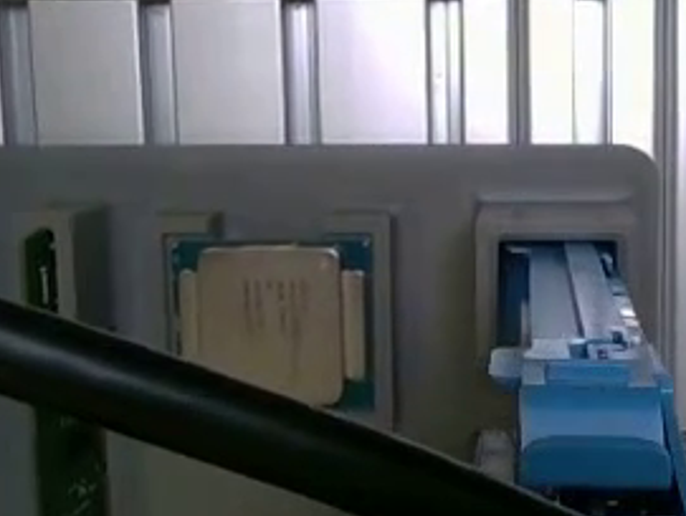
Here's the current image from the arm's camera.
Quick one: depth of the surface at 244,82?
around 278 mm
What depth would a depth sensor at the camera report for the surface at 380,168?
around 268 mm
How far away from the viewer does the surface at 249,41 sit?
around 276 mm
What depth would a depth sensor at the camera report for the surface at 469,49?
around 266 mm
